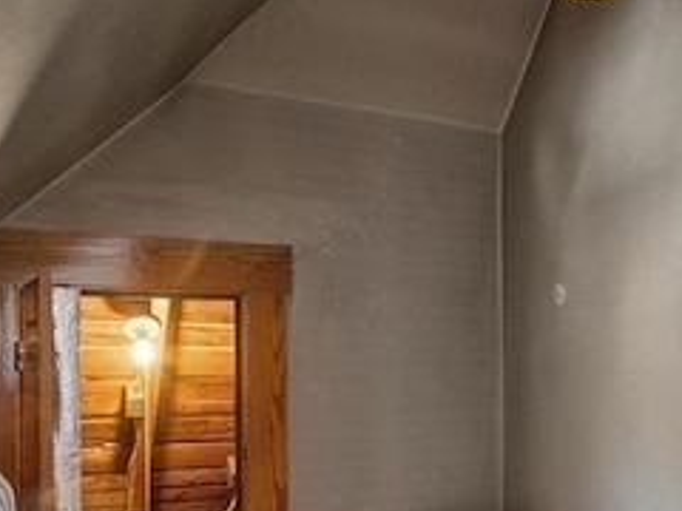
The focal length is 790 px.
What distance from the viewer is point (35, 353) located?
2.36 metres

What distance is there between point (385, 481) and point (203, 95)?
5.18 feet

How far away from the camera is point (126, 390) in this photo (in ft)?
18.6

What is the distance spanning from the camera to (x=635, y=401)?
2.41 m

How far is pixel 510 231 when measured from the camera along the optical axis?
3277 millimetres

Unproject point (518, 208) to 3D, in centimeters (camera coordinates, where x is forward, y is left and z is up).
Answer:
(322, -74, 19)

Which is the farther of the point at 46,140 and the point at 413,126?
the point at 413,126

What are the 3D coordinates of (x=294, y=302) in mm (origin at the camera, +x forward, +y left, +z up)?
(3103, 147, -187)

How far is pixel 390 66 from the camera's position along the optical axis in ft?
10.4

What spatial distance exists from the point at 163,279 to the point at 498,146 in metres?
1.45

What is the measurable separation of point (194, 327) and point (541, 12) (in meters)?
3.45

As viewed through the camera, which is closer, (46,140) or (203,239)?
(46,140)

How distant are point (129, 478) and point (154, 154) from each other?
3.23 metres

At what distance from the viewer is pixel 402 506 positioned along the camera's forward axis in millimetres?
3106

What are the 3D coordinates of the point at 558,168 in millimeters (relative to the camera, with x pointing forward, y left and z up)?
(2957, -834, 328)

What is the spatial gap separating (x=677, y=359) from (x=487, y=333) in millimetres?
1135

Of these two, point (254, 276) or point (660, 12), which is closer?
point (660, 12)

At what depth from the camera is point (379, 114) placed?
3271 millimetres

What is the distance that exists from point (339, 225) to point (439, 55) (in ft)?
2.49

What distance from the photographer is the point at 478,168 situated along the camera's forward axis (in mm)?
3360

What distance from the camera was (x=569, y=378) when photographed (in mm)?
2789
